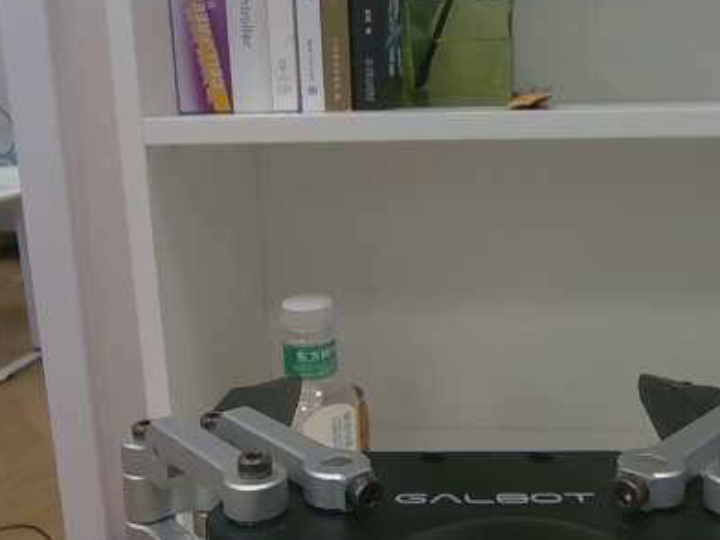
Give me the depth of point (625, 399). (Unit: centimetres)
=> 73.6 centimetres
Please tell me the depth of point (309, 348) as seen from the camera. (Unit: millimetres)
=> 550 millimetres
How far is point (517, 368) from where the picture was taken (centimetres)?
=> 74.9 centimetres
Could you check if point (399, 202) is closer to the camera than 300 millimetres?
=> no
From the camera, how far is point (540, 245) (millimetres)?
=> 713 millimetres
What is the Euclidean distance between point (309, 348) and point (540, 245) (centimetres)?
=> 28.4 centimetres
